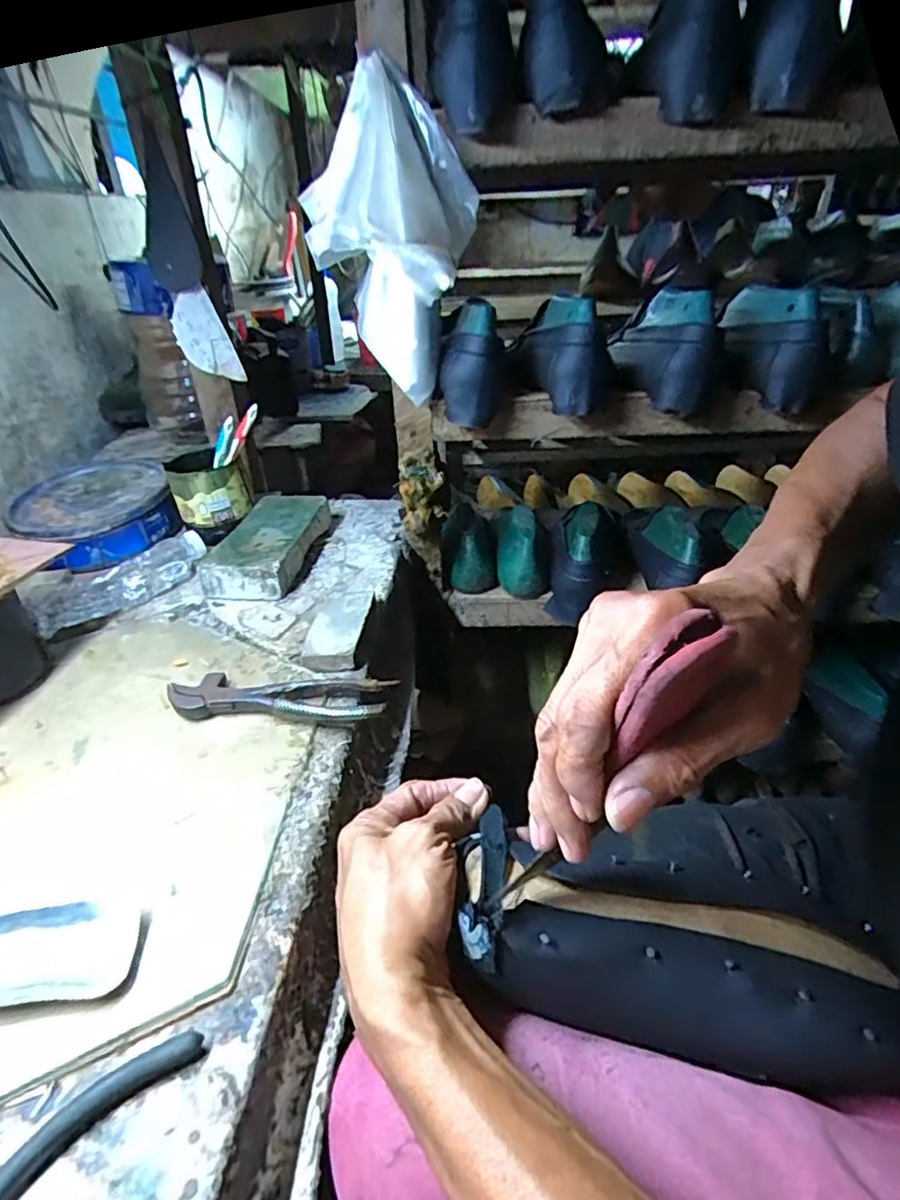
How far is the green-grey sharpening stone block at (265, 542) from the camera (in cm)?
68.9
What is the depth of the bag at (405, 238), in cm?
56.5
